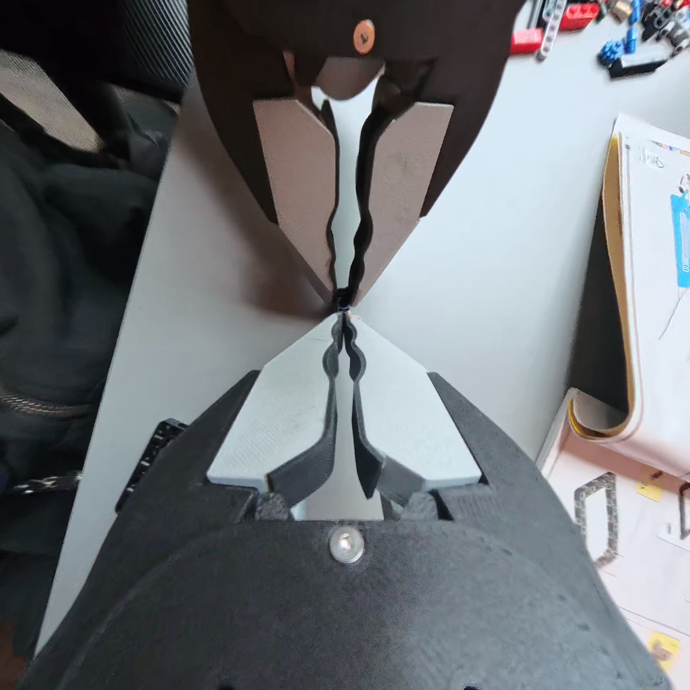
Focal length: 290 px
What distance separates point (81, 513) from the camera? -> ~16.4 cm
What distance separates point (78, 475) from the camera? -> ~18.1 cm
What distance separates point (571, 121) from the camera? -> ~20.1 cm
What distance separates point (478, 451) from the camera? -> ~7.1 cm
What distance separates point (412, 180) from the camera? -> ~11.1 cm
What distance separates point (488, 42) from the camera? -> ~8.3 cm
